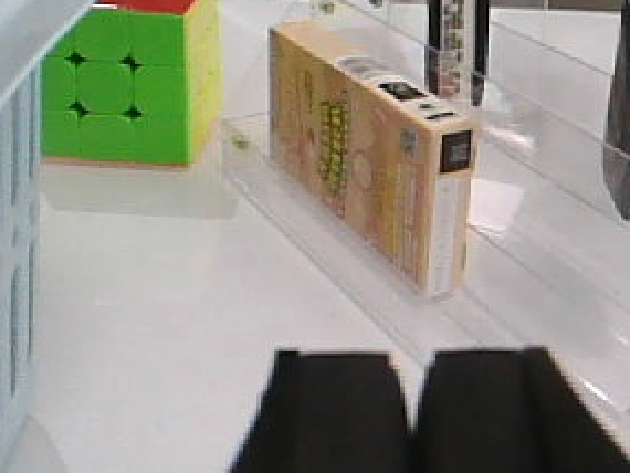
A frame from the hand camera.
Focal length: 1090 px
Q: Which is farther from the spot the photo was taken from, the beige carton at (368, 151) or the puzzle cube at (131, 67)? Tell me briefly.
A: The puzzle cube, it's more distant.
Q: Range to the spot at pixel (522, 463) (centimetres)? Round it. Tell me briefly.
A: It's about 10 centimeters away.
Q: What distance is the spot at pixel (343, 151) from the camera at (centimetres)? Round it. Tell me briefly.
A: Roughly 52 centimeters from the viewpoint.
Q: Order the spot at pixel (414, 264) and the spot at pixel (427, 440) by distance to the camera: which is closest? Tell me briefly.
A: The spot at pixel (427, 440) is closer.
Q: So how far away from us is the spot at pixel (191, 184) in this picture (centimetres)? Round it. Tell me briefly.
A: The spot at pixel (191, 184) sits about 59 centimeters away.
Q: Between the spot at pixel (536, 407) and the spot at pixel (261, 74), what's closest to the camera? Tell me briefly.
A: Looks like the spot at pixel (536, 407).
